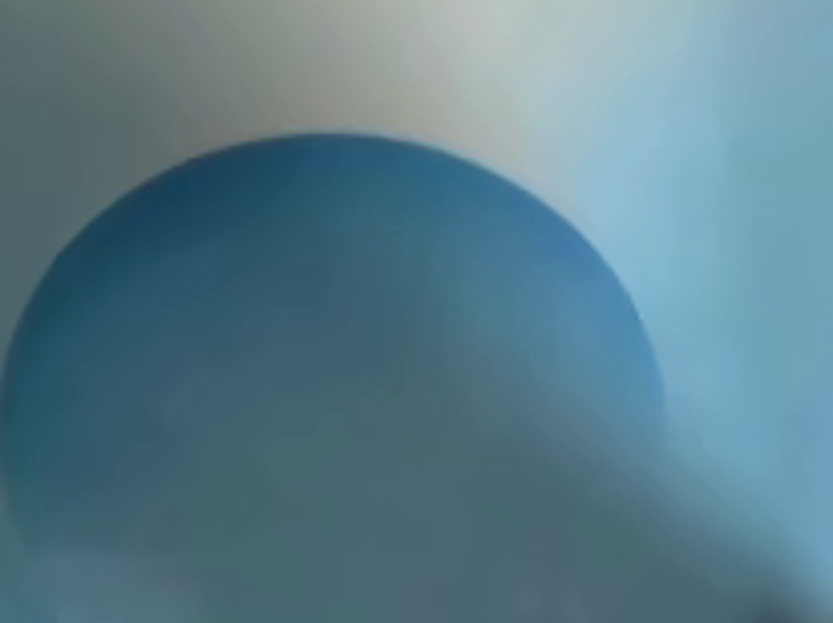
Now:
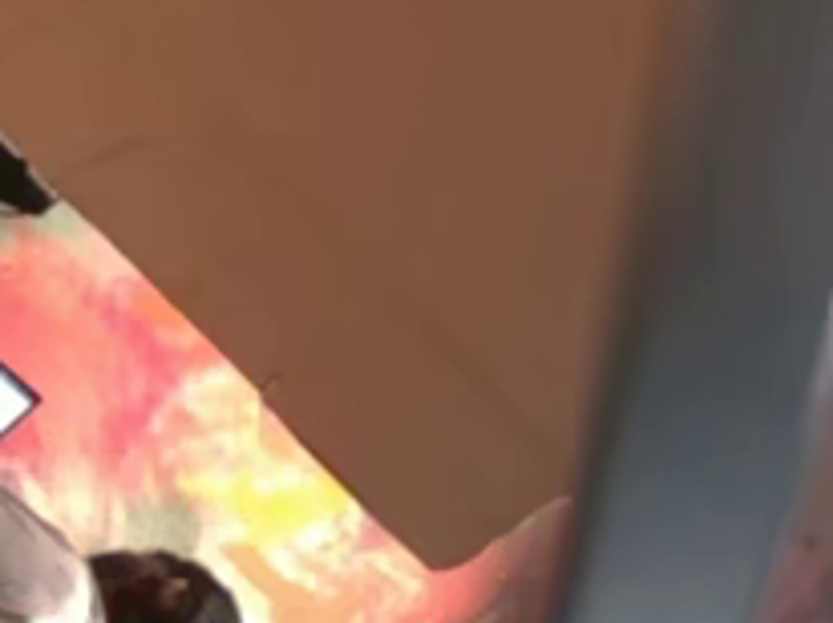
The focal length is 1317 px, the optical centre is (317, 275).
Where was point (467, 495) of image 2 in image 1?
hidden
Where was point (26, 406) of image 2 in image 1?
out of view
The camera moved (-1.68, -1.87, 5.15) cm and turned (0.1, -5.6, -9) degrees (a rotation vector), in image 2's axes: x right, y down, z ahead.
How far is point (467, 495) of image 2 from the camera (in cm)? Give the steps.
In image 1: hidden, so can't triangulate
Depth: about 98.9 cm
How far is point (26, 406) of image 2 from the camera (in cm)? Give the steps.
In image 1: out of view, so can't triangulate
Depth: about 258.7 cm
